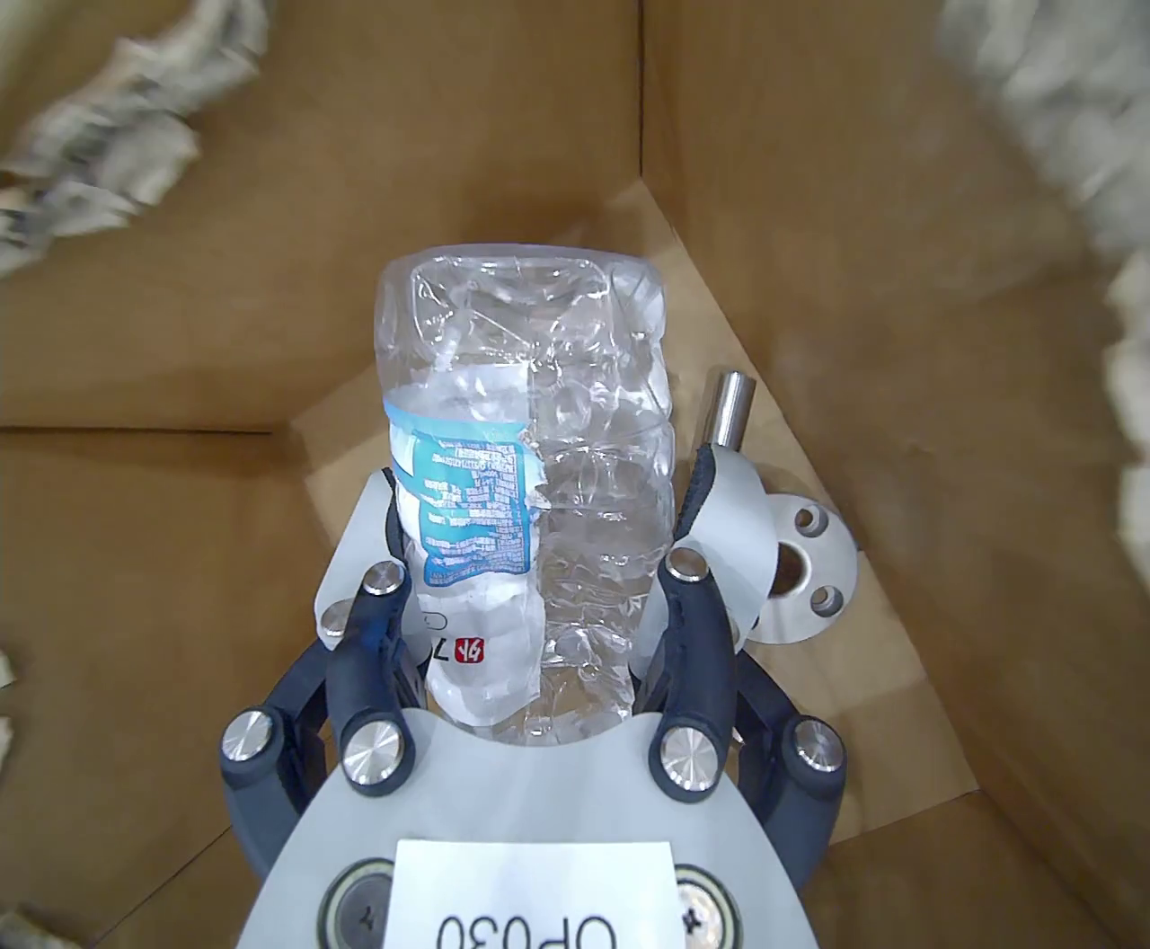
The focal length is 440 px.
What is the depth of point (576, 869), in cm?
6.7
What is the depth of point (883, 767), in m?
0.172
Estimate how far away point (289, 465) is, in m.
0.252
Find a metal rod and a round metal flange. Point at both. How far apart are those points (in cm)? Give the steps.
Metal rod: pixel (724, 423), depth ≈ 17.4 cm
Round metal flange: pixel (816, 578), depth ≈ 15.4 cm
Offset in the image plane ≈ 6.4 cm
Depth offset = 17.4 - 15.4 = 2.0 cm
Distance = √(offset in the image plane² + depth offset²) = √(6.4² + 2.0²) = 6.7 cm
